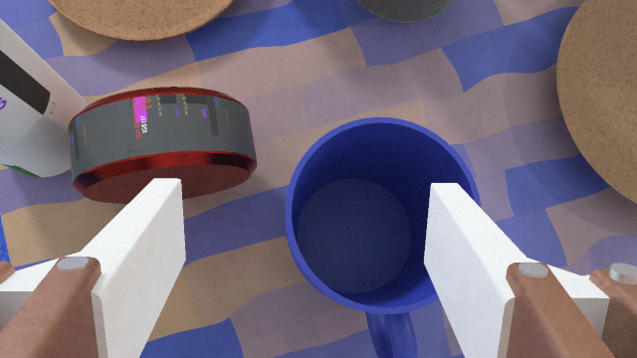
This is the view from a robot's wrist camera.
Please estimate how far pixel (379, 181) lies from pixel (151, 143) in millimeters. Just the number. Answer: 130
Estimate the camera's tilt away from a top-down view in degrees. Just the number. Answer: 12
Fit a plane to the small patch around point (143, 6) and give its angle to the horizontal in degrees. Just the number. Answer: 0
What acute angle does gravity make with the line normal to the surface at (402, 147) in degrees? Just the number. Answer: 89
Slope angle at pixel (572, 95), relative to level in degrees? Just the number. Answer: 30
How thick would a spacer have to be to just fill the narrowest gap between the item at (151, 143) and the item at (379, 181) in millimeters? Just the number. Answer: 23
